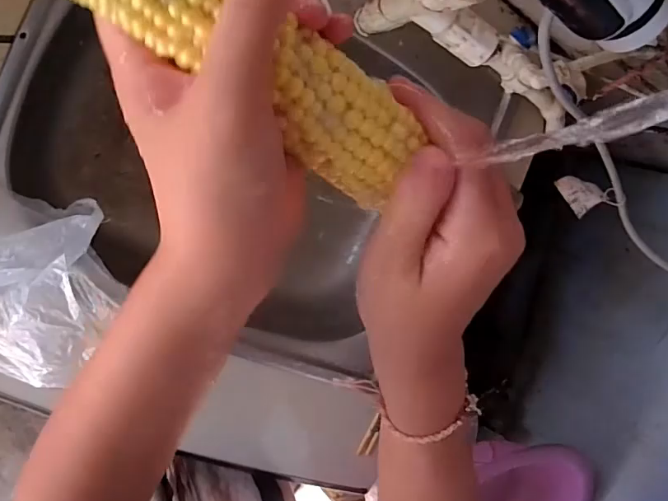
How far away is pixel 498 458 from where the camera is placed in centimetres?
55.6

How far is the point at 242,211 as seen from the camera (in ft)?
0.506

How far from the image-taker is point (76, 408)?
0.200 metres

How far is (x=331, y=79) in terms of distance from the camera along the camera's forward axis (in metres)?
0.162

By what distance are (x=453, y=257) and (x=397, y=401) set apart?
0.306ft

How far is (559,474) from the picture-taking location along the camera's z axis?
2.147 feet

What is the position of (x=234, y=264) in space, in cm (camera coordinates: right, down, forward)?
(-3.2, 0.4, 16.4)

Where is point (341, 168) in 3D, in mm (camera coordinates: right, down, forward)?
(3, -30, 182)

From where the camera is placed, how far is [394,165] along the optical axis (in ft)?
0.604

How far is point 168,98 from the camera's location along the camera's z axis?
15.1 centimetres

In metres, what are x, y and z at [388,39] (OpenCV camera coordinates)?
(0.058, -0.216, 0.488)

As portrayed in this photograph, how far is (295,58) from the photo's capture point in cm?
15.2

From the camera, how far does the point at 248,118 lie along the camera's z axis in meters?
0.139
